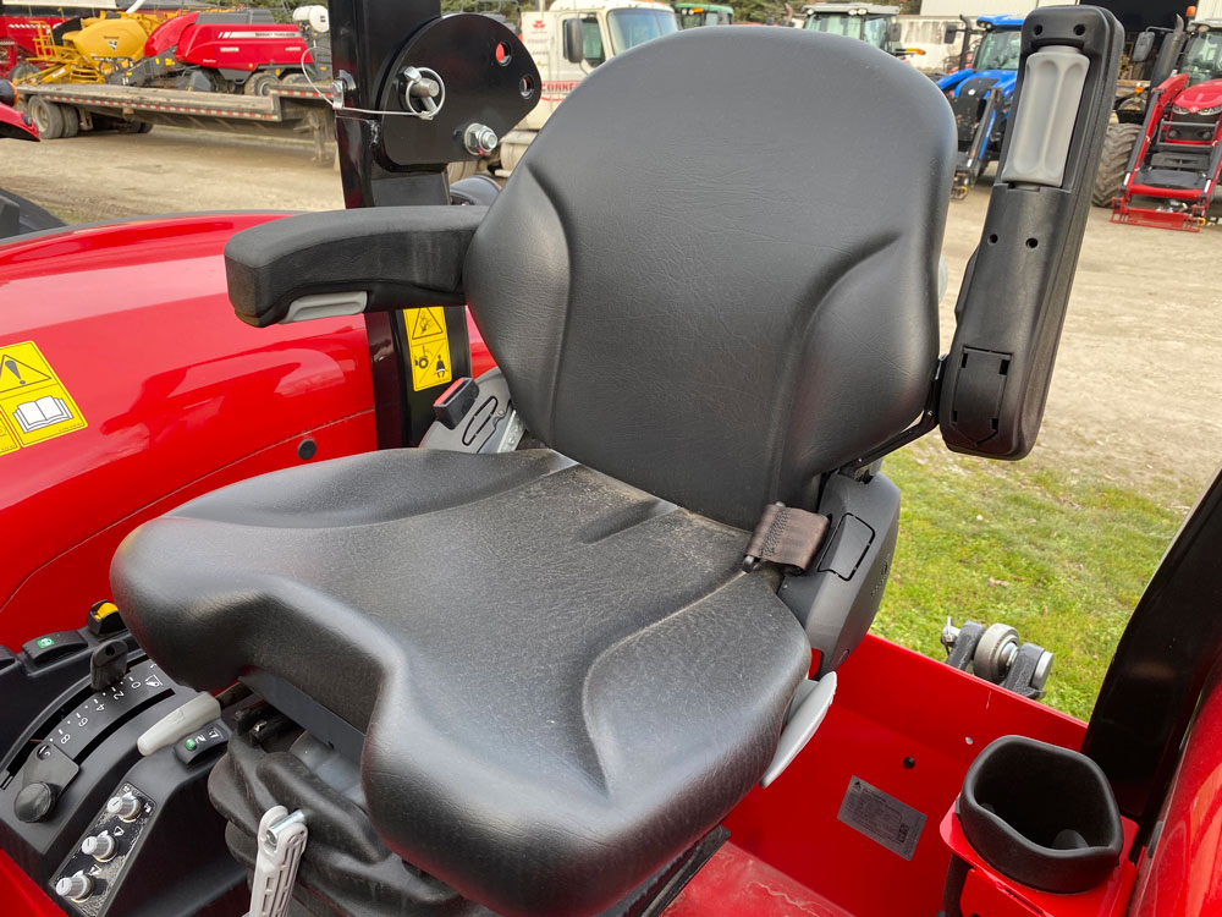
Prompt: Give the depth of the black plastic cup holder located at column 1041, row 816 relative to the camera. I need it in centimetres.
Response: Somewhere near 104.6 cm.

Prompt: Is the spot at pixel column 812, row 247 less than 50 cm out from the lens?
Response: no

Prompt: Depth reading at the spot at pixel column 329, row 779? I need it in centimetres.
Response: Depth: 91.4 cm.

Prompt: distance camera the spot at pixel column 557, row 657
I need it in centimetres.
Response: Roughly 85.7 cm from the viewpoint.

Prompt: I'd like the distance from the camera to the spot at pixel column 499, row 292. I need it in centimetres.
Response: About 113.0 cm from the camera.

